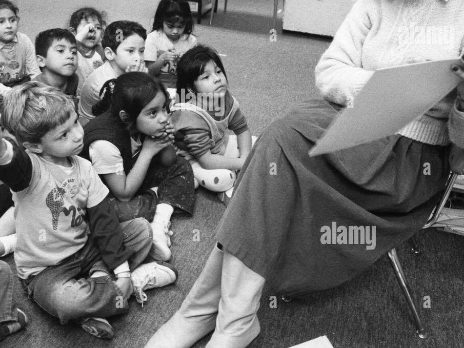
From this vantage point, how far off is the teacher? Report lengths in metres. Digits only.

1.43

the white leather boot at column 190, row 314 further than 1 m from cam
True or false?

true

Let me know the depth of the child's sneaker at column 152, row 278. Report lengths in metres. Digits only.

1.69

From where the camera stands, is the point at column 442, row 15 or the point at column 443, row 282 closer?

point at column 442, row 15

